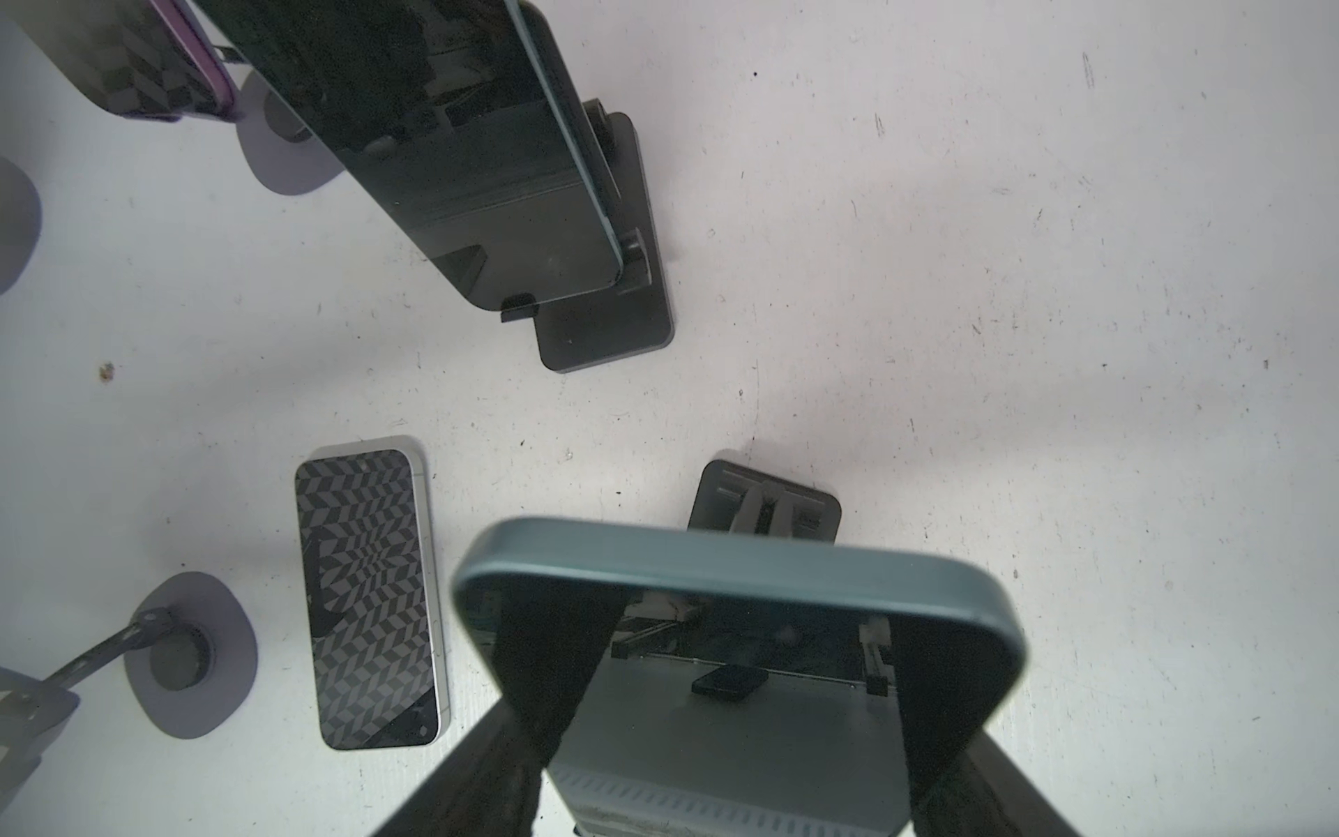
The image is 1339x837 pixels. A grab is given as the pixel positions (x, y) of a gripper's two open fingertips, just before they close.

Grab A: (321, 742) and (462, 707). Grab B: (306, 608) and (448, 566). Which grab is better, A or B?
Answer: B

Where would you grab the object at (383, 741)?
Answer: [[304, 605], [450, 587]]

